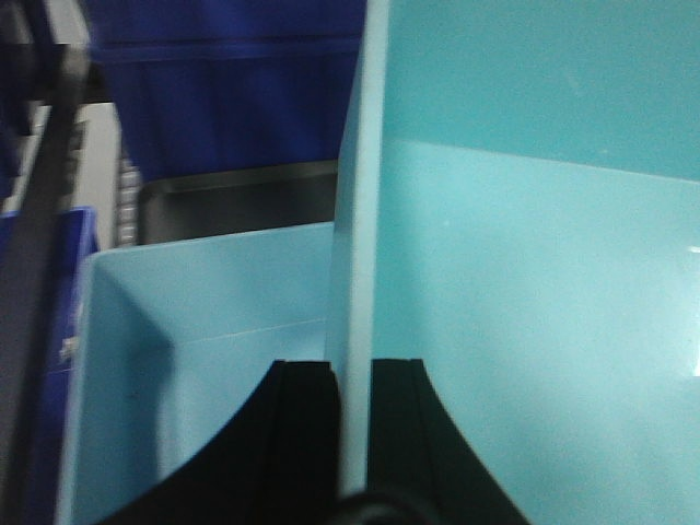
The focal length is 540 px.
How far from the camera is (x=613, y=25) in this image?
199mm

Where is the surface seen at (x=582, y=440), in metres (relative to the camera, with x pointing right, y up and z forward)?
(0.091, -0.075, 0.201)

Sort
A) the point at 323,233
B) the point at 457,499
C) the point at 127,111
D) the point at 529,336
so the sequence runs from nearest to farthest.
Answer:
the point at 457,499 → the point at 529,336 → the point at 323,233 → the point at 127,111

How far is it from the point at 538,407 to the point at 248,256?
23.0cm

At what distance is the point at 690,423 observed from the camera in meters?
0.208

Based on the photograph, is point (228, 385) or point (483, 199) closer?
point (483, 199)

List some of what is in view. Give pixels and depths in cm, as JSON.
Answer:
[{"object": "teal bin", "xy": [526, 328], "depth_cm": 20.9}, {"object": "dark-blue bin", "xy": [229, 98], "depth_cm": 57.5}, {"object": "steel ledge", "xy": [240, 198], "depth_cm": 63.5}]

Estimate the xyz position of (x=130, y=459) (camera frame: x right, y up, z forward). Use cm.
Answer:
(-14.1, -15.3, 37.5)

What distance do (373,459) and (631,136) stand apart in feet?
0.669

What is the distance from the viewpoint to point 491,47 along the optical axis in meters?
0.197

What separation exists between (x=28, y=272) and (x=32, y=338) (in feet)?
0.228

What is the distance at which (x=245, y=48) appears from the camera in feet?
1.754

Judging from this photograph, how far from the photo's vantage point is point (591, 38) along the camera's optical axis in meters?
0.202

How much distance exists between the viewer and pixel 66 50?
2.509 ft

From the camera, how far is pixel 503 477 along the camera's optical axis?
0.627ft

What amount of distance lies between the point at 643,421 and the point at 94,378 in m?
0.292

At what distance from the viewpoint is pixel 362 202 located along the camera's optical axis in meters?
0.114

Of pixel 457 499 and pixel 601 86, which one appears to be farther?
pixel 601 86
